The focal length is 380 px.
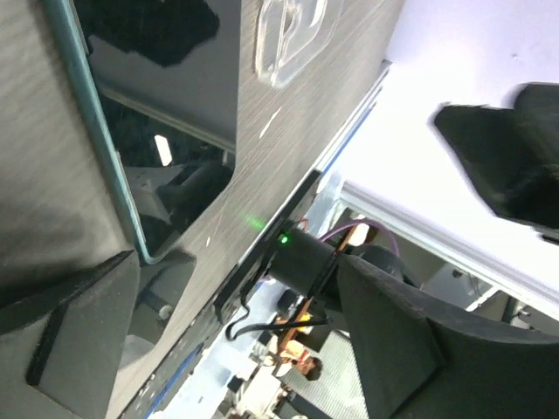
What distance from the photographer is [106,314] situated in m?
0.110

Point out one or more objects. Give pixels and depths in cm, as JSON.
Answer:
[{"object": "phone", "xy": [162, 105], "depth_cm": 13.1}]

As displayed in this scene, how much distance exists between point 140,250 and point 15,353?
0.314ft

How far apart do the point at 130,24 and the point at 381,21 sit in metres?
0.314

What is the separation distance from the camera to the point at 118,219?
14.5 centimetres

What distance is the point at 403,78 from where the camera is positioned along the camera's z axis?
1.794 feet

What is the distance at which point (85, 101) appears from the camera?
0.099 m

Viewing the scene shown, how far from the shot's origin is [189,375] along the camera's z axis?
1.311 feet

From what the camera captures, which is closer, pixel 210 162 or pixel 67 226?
pixel 67 226

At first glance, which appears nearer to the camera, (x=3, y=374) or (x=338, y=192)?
(x=3, y=374)

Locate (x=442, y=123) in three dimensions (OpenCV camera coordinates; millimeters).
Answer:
(90, -48, 218)

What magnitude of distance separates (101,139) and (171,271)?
0.105 m

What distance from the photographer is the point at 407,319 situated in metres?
0.090

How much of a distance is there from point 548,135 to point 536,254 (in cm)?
60.0

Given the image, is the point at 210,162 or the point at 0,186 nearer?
the point at 0,186

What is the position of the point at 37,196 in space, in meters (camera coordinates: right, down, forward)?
(-0.070, -0.004, 0.102)

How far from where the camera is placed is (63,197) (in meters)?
0.112

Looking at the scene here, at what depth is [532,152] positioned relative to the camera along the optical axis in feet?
0.734
